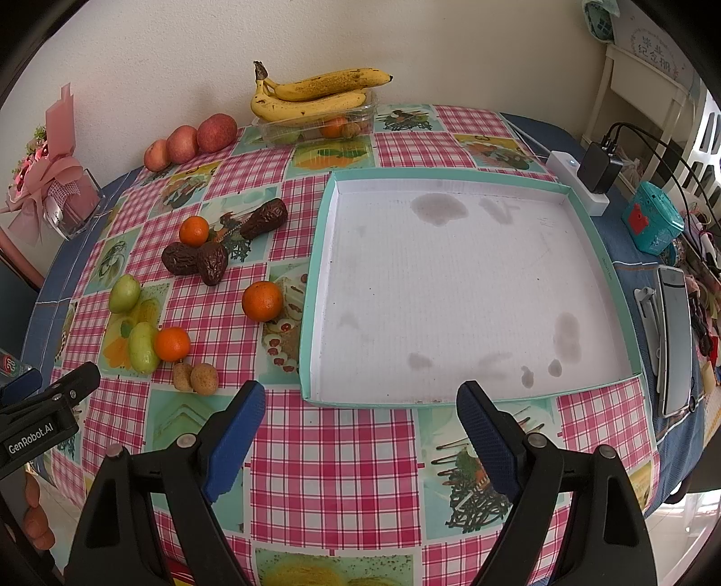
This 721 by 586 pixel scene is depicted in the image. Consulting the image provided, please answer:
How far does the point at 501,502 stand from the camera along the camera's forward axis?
143mm

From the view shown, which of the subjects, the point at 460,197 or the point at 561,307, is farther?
the point at 460,197

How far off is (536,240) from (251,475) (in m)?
0.338

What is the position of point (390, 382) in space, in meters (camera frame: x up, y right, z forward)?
(-0.053, 0.023, 0.196)

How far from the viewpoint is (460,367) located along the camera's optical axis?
19.5cm

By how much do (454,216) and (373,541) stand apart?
0.295m

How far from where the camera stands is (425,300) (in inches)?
8.74

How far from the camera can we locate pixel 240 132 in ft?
1.399

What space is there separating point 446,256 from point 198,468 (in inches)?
9.37

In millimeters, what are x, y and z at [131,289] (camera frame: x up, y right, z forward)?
(24, -262, 238)

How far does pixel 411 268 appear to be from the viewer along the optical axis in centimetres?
23.6

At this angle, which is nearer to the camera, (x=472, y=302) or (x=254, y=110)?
(x=472, y=302)

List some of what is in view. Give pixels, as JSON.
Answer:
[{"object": "clear tub", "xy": [365, 112]}]

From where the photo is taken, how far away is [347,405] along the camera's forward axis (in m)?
0.178

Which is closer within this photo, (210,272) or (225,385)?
(225,385)

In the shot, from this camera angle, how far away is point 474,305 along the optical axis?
216mm

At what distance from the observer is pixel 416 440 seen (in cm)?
17.6

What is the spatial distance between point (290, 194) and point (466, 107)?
393 mm
